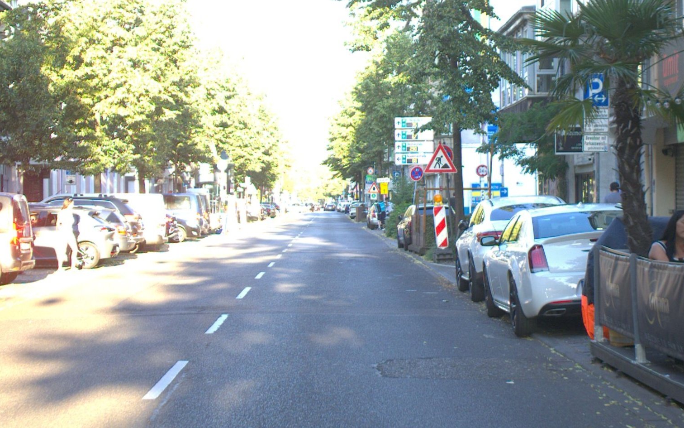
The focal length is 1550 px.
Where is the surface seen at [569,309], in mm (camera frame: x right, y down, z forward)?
(2550, 1058, 17399)

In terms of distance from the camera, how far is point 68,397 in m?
12.4

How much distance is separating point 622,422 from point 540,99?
1475 inches

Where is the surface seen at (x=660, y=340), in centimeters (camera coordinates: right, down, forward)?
(250, 99, 1217)

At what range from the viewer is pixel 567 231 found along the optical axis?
709 inches

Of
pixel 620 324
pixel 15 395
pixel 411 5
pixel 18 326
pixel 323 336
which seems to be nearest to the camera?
pixel 15 395

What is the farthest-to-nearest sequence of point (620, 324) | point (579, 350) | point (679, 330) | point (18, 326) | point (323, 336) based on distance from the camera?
point (18, 326)
point (323, 336)
point (579, 350)
point (620, 324)
point (679, 330)

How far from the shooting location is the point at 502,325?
19918 mm

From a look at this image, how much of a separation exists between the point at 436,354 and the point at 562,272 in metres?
2.34

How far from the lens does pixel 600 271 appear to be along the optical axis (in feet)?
50.1

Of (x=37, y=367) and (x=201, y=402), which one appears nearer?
(x=201, y=402)

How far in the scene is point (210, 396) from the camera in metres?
12.2

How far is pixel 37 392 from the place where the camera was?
1264 cm

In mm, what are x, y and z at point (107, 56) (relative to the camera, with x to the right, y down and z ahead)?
(-7557, -5045, 50049)

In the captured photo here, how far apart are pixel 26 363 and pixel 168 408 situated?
3.95 metres

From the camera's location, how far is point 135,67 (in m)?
48.5

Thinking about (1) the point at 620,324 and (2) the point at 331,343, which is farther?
(2) the point at 331,343

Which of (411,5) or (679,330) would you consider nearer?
(679,330)

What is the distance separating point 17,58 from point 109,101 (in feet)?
16.2

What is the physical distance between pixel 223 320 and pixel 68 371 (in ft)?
18.3

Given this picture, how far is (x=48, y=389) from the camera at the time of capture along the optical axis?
13.0 metres

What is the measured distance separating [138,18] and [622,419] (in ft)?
136

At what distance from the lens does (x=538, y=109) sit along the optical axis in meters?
45.5
